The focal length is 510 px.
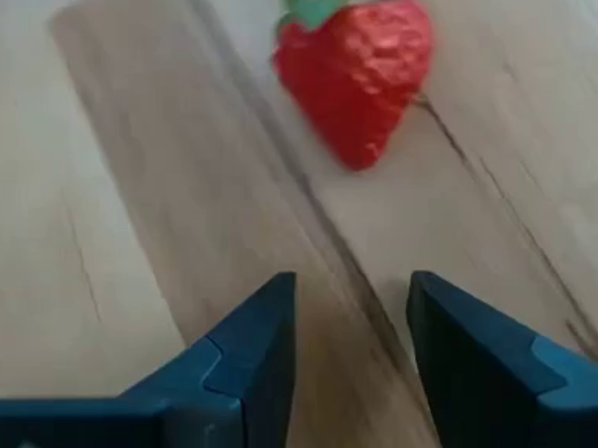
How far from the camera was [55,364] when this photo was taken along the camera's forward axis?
121mm

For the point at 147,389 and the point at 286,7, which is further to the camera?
the point at 286,7

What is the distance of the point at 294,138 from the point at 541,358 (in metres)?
0.072

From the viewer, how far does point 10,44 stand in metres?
0.131

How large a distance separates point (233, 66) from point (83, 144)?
42mm

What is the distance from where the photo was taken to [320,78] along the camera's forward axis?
0.105m

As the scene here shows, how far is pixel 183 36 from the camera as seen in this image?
12.5cm

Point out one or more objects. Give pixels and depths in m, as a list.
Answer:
- strawberry [356,61]: 0.101 m

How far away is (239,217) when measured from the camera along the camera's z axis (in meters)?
0.118

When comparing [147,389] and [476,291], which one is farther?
[476,291]

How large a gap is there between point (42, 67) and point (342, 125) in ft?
0.262

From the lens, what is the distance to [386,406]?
110 mm

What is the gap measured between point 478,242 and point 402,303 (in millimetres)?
22

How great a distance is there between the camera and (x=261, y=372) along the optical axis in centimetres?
6.8

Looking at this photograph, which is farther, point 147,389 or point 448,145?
point 448,145

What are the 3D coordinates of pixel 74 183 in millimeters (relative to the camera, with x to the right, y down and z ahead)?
(-55, -10, 125)

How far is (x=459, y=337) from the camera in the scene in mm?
78

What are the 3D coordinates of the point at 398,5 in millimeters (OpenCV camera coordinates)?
(21, -46, 103)
